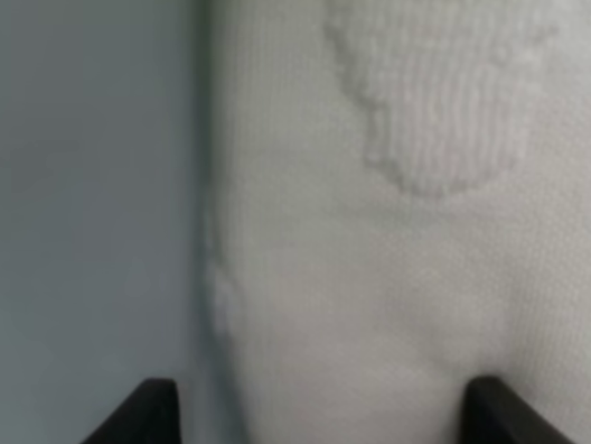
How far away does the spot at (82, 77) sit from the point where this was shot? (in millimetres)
100 millimetres
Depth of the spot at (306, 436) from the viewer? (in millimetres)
114 millimetres
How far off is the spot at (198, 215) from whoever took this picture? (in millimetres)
107 millimetres
